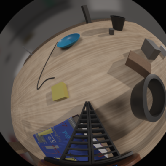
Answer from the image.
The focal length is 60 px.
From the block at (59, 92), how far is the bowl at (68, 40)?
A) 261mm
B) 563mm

A

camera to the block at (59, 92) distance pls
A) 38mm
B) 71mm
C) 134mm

C

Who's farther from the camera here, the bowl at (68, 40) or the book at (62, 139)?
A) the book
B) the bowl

B

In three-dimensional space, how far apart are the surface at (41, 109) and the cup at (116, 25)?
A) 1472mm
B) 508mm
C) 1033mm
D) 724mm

B

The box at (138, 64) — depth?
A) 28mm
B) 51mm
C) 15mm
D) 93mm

D

